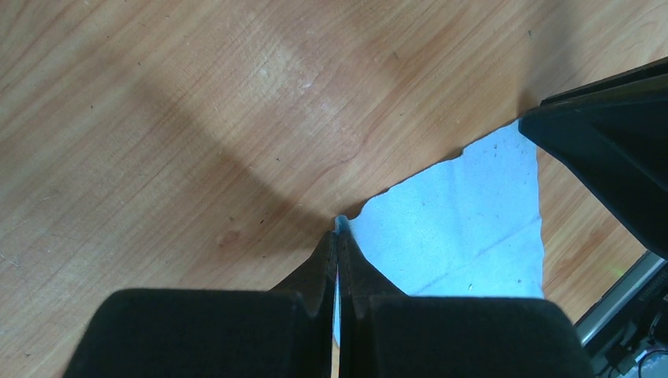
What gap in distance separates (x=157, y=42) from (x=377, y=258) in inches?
4.92

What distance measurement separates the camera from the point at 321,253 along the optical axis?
0.111 meters

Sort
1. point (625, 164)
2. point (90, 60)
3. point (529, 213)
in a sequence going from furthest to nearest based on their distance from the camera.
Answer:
1. point (529, 213)
2. point (625, 164)
3. point (90, 60)

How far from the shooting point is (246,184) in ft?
0.425

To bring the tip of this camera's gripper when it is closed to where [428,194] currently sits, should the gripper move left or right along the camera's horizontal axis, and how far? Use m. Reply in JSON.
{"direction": "right", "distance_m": 0.043}

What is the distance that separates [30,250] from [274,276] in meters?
0.085

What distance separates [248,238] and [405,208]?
0.073 meters

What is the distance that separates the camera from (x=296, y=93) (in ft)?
0.407

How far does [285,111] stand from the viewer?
0.125 metres

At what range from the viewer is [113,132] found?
0.107 meters

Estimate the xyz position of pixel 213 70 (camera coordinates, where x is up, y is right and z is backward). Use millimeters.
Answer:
(40, -42, -111)

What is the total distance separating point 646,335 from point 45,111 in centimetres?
43.5

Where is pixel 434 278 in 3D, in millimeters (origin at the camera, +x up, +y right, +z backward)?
(-47, 52, -188)

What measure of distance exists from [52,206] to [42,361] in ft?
0.208

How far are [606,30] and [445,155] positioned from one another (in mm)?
106

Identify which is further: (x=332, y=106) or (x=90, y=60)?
(x=332, y=106)

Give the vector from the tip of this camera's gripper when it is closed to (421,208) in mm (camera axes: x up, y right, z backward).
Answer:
(11, 40, -16)

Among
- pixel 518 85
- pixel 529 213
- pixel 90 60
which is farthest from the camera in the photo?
pixel 529 213

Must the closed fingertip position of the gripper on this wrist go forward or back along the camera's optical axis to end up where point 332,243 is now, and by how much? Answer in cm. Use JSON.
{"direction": "back", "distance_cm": 2.6}

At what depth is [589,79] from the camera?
177 millimetres

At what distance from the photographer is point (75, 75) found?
9.9 centimetres

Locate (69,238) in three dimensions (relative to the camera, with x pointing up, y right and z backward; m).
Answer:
(-0.015, -0.091, -0.113)

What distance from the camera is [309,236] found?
0.486 feet

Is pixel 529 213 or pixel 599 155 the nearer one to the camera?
pixel 599 155

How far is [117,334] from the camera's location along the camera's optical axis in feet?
0.101

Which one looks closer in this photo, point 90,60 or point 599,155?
point 90,60

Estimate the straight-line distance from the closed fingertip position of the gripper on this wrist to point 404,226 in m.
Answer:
0.036
